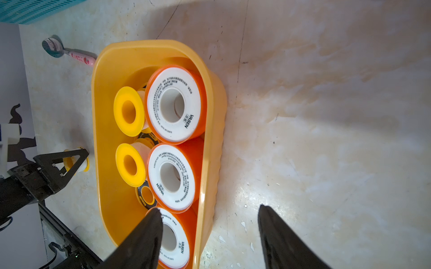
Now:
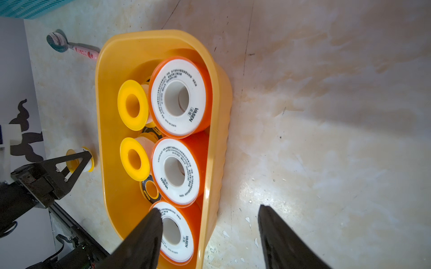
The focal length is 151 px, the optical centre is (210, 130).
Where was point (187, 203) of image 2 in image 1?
[183, 209]
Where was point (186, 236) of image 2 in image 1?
[182, 242]
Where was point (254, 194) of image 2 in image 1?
[249, 198]
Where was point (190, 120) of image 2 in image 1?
[185, 127]
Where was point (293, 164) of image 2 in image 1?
[286, 169]
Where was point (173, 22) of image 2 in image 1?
[169, 30]
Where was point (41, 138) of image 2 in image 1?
[34, 143]
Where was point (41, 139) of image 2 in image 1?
[34, 144]
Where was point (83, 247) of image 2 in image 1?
[76, 255]
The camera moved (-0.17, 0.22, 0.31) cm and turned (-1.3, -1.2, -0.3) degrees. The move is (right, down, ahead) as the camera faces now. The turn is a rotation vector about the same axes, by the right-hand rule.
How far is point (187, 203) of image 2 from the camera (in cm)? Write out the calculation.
Same point in image 1: (183, 209)
Lens distortion: small, but non-square pixels can throw off triangulation
Estimated depth ≈ 16.0 cm
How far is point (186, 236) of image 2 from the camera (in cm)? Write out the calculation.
Same point in image 1: (182, 242)
Lens distortion: small, but non-square pixels can throw off triangulation
Estimated depth ≈ 17.0 cm
